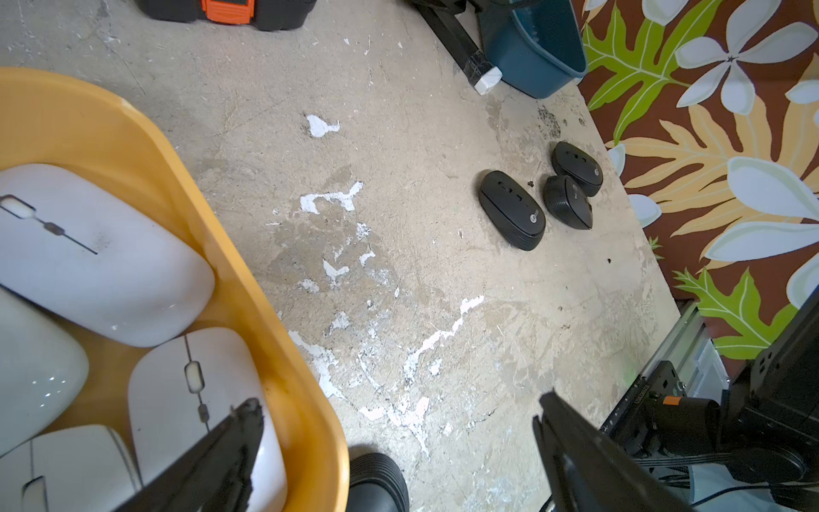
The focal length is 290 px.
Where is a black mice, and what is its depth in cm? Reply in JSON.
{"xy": [511, 211], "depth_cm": 31.9}
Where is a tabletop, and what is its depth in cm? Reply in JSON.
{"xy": [399, 274], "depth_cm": 25.8}
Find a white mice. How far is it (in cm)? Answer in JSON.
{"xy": [102, 257], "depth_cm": 14.4}
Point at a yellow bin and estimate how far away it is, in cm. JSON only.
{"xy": [240, 266], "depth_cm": 14.0}
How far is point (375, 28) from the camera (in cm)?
32.6
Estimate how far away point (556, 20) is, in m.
0.481
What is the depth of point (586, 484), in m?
0.075
